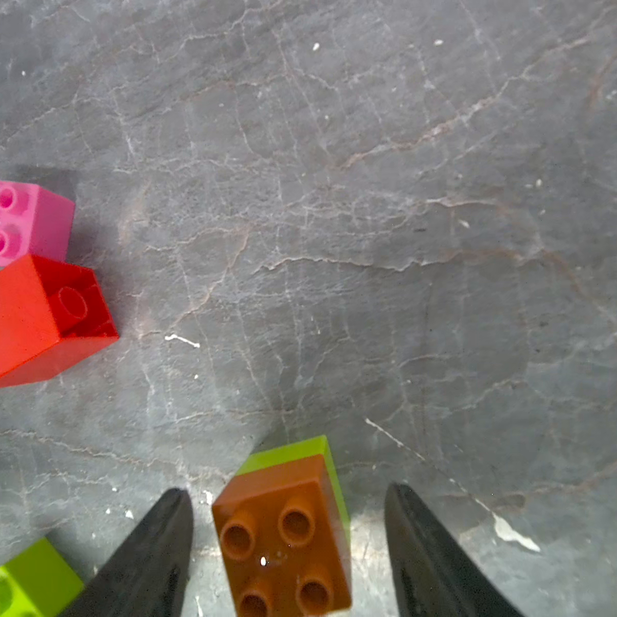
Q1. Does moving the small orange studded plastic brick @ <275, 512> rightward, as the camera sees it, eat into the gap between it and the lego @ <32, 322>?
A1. No

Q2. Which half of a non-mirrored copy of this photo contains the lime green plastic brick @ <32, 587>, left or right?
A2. Left

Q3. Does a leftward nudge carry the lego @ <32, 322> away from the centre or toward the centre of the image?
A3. Away from the centre

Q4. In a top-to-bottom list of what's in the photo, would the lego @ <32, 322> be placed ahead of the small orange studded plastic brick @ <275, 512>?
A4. Yes

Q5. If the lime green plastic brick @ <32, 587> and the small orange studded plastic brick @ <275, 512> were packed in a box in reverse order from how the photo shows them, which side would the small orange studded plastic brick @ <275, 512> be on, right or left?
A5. Left

